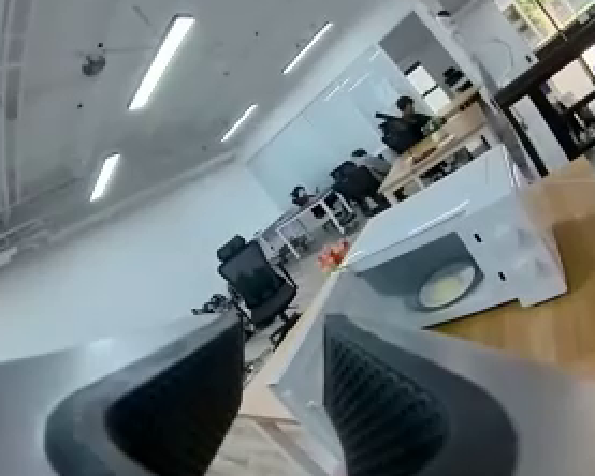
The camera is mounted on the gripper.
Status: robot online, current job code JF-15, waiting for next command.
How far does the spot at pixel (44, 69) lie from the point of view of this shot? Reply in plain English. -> About 234 cm from the camera.
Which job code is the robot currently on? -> The current job code is JF-15.
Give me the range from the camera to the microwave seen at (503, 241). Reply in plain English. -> The depth is 55 cm.
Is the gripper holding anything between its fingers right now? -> No, there is nothing held between the gripper's fingers.
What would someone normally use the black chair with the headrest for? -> It is normally used for sitting on, usually while working at a desk.
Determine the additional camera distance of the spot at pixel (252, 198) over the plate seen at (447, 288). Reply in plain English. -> Depth difference is 585 cm.
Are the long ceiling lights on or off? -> They are on.
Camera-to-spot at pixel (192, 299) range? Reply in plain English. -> It's about 557 cm away.
